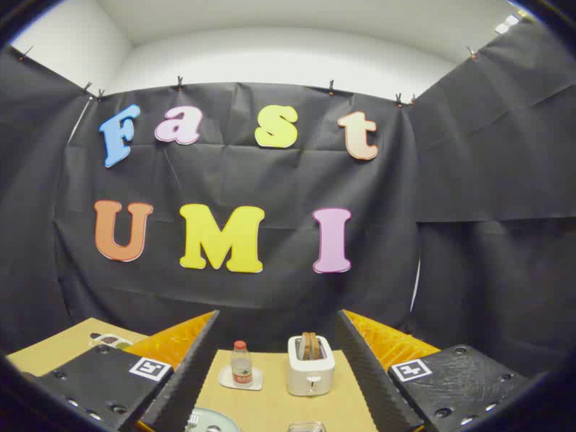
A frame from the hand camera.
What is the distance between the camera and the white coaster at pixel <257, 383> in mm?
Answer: 540
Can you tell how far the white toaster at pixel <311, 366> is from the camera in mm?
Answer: 479
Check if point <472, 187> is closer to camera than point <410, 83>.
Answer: yes
